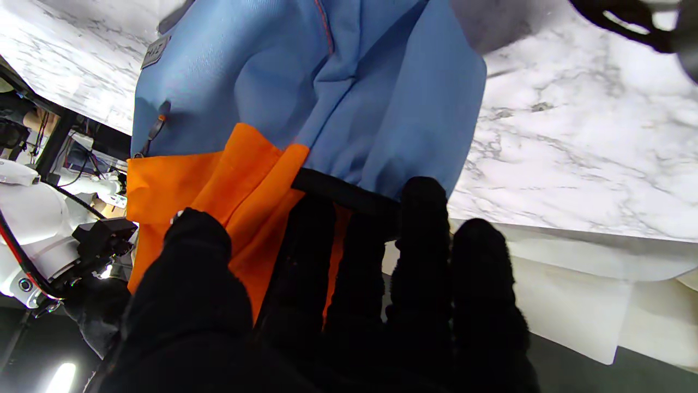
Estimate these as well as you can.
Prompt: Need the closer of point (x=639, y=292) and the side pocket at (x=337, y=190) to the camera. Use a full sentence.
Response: Weighing point (x=639, y=292) against the side pocket at (x=337, y=190) for camera distance, the nearer is the side pocket at (x=337, y=190).

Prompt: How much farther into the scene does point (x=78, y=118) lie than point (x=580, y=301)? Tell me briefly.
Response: Depth-wise, point (x=78, y=118) exceeds point (x=580, y=301) by 49.4 cm.

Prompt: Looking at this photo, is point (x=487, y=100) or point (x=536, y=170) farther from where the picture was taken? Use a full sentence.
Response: Comparing point (x=487, y=100) with point (x=536, y=170), the object at greater depth is point (x=536, y=170).

